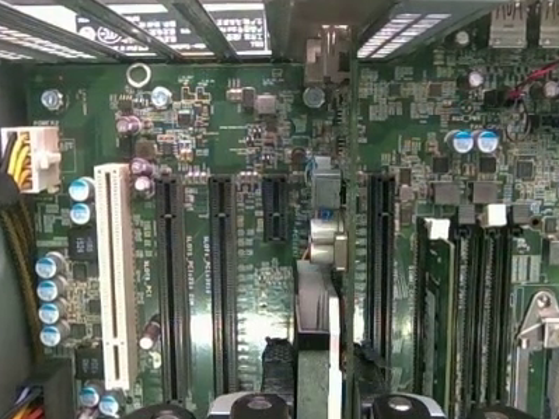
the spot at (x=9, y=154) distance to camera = 18.9 cm
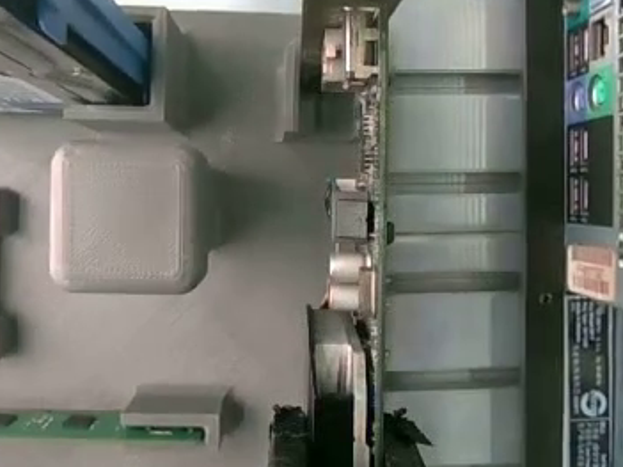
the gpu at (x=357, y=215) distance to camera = 14.8 cm
